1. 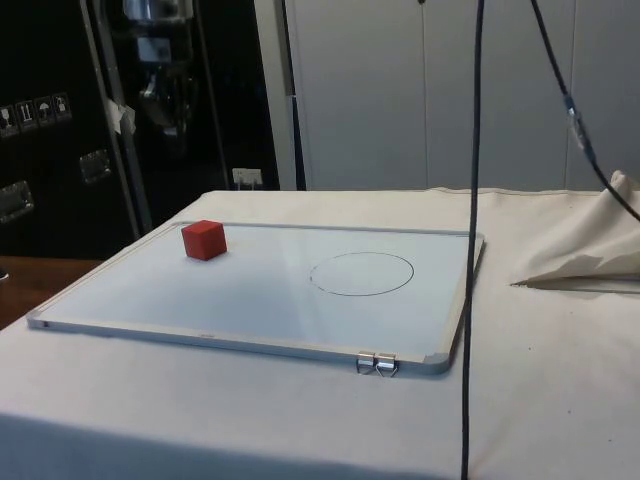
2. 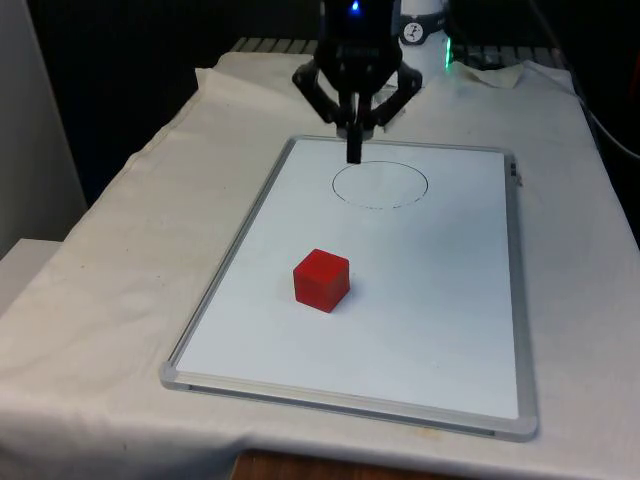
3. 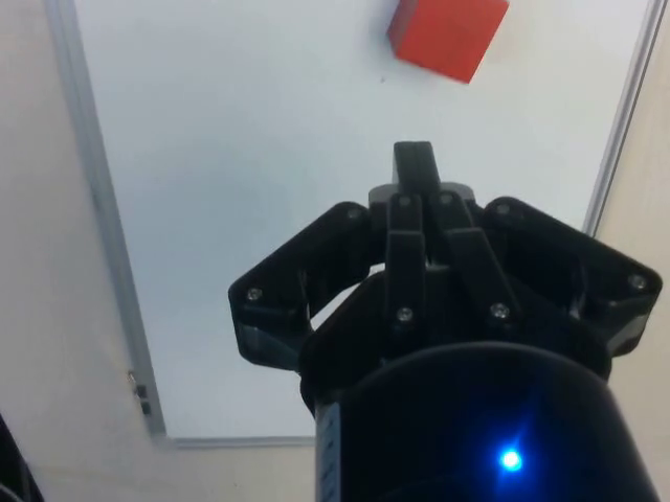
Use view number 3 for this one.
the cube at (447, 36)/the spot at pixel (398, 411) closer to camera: the spot at pixel (398, 411)
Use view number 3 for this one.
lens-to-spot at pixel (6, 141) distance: 0.463 metres
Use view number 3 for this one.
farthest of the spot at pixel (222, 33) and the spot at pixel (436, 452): the spot at pixel (222, 33)
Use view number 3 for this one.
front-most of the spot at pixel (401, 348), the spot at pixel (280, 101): the spot at pixel (401, 348)
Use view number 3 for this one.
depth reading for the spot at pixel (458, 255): 0.151 metres
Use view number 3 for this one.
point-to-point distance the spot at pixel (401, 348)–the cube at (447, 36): 0.293 metres
